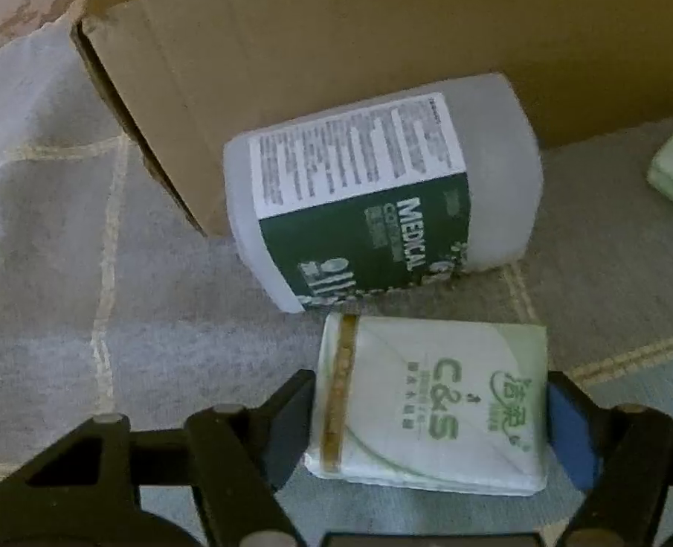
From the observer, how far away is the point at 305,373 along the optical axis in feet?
0.476

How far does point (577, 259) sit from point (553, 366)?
40 mm

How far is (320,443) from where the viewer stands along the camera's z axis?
13.9 centimetres

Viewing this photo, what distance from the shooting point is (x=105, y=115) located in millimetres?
259

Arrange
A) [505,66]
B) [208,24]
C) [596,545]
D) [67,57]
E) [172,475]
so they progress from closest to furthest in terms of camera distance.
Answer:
[596,545]
[172,475]
[208,24]
[505,66]
[67,57]

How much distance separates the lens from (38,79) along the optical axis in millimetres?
289

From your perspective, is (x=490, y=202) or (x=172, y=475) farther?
(x=490, y=202)

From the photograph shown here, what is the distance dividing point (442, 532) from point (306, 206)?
0.327 feet

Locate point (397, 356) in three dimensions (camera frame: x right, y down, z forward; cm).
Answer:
(1.6, 2.2, 14.6)

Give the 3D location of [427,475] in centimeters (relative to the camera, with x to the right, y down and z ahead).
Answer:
(2.1, 5.1, 13.1)

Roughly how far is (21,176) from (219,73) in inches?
6.40

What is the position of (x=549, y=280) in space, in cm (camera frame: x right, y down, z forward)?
(7.1, 0.3, 17.7)

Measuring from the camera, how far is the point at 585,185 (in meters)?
0.191

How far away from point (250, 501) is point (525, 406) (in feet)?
0.276

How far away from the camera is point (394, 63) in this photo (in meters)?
0.145

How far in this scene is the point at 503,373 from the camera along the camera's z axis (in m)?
0.138

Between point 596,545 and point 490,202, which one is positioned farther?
point 490,202

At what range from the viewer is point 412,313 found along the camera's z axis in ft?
0.593

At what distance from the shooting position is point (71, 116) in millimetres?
262

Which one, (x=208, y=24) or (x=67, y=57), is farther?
(x=67, y=57)

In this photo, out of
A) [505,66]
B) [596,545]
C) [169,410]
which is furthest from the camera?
[169,410]

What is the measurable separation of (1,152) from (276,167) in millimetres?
209

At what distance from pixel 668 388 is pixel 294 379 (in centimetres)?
11.7
